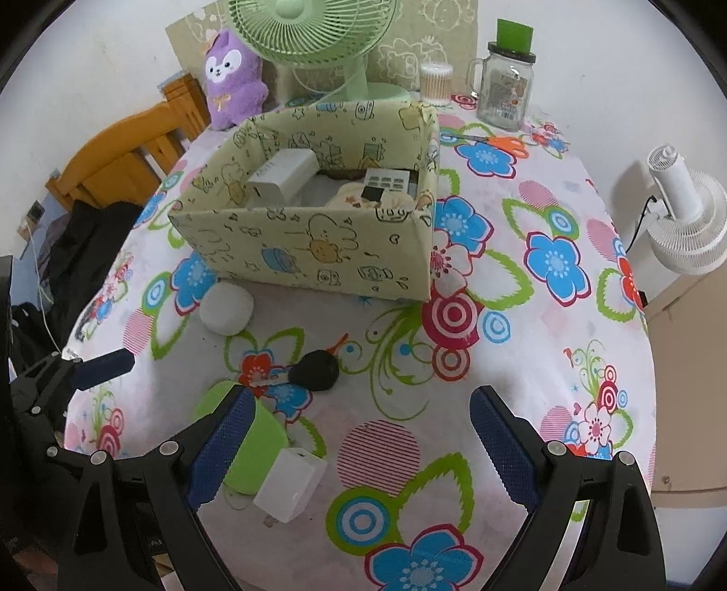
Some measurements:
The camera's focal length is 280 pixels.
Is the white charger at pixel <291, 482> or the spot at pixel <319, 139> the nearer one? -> the white charger at pixel <291, 482>
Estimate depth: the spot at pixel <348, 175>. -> approximately 29.3 cm
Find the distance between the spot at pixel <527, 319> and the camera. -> approximately 20.7 cm
